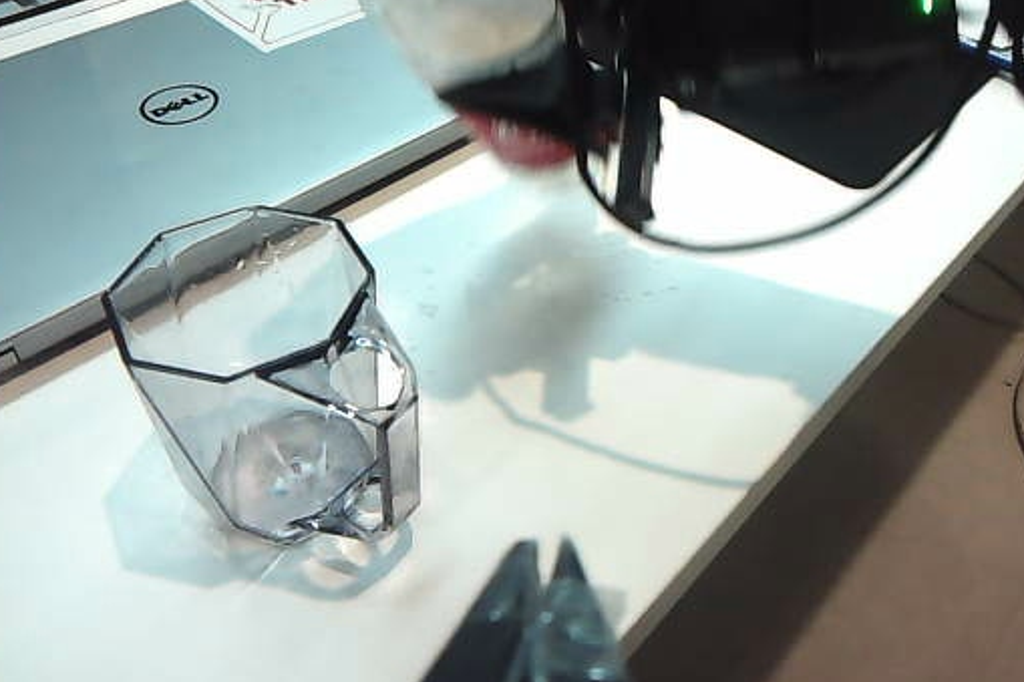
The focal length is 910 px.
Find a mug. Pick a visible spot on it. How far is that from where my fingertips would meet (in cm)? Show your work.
Where the fingertips would meet: pixel (543, 577), depth ~ 9.5 cm
Mug: pixel (276, 371), depth ~ 26.8 cm
Ahead = object depth - fingertip depth = 26.8 - 9.5 = 17.3 cm
Right of the fingertips ~ -9.5 cm
Down from the fingertips ~ 0.9 cm
Total distance = sqrt(ahead**2 + right**2 + down**2) = sqrt(17.3**2 + (-9.5)**2 + 0.9**2) = 19.8 cm
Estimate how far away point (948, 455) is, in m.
1.42
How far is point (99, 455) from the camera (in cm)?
36.3
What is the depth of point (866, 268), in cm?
47.4
